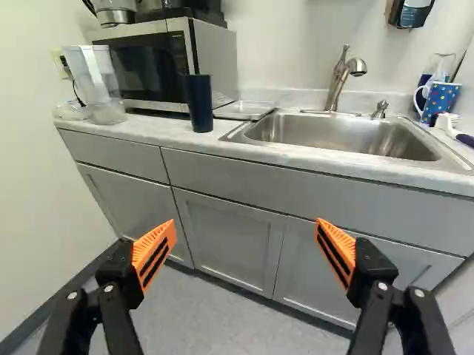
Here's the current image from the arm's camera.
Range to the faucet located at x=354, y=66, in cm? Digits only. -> 56.0
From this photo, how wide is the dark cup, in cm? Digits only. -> 7.7
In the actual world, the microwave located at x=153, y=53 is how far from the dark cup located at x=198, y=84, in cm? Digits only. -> 30.8
